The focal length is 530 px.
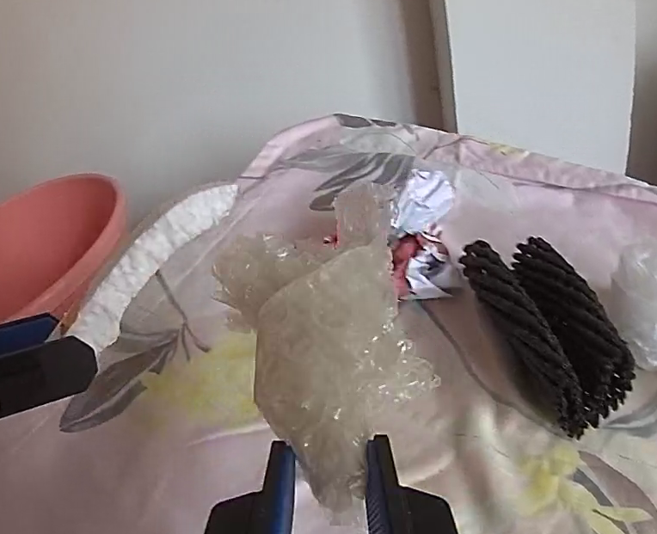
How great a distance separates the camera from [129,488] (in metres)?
0.214

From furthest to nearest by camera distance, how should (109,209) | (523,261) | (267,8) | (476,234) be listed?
(267,8) → (109,209) → (476,234) → (523,261)

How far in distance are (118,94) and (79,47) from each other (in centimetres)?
9.6

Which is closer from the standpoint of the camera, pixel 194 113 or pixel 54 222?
pixel 54 222

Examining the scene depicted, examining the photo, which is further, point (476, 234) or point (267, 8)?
point (267, 8)

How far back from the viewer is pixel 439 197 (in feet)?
0.940

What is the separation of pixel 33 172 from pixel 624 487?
895 mm

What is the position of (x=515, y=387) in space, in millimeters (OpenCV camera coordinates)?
(84, 53, 223)

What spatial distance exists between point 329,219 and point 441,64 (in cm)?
43.7

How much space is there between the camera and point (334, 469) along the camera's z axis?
0.411 feet

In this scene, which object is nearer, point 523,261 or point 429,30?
point 523,261

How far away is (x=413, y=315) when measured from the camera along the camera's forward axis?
0.272 meters

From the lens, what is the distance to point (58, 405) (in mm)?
259

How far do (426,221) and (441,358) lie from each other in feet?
0.261

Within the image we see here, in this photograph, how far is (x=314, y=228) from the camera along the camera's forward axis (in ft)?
1.162

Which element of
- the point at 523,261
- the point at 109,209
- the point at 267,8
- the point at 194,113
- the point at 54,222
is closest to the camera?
the point at 523,261

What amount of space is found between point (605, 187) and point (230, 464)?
280 mm

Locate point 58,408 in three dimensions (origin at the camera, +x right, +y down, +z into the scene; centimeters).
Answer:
(-14.9, 7.5, 25.7)

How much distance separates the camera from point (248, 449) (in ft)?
0.734

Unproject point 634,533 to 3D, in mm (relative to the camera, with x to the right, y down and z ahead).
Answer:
(117, 98, 157)

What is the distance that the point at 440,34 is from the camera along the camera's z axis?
0.641m

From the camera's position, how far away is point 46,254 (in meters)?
0.468

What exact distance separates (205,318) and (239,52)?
530 millimetres
